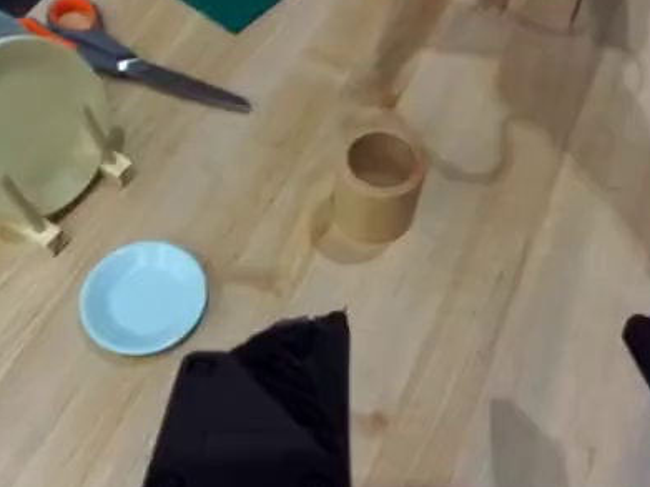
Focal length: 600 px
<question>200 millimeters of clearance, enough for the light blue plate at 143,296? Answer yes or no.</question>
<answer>yes</answer>
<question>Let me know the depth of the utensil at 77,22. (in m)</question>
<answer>The camera is 0.493 meters from the utensil at 77,22.</answer>
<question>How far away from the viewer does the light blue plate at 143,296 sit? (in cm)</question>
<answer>Depth: 39.3 centimeters.</answer>
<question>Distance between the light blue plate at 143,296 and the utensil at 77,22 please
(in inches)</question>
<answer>I get 10.2 inches.</answer>
